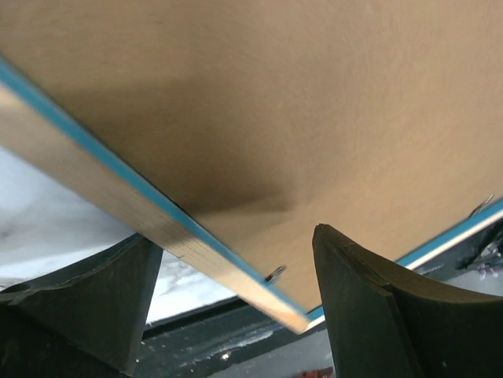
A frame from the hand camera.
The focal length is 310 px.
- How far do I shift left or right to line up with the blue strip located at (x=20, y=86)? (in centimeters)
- For the blue strip located at (x=20, y=86): 5.8 centimeters left.
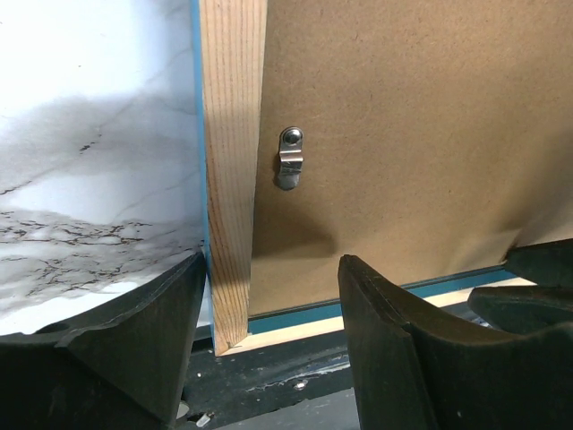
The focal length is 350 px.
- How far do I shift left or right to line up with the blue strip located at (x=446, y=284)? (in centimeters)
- For the blue strip located at (x=446, y=284): 9.9 centimeters right.
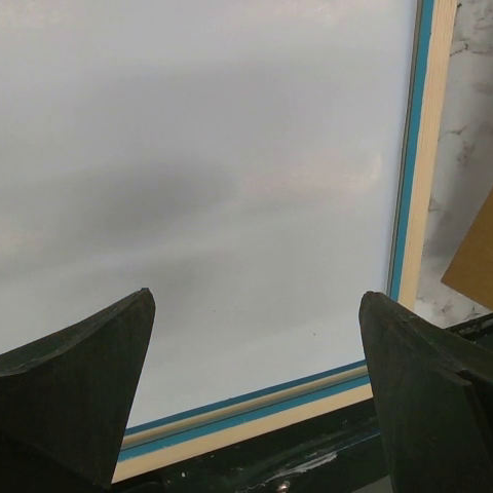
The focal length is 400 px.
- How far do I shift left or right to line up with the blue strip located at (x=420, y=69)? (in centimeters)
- For the blue strip located at (x=420, y=69): 8.5 centimeters right.
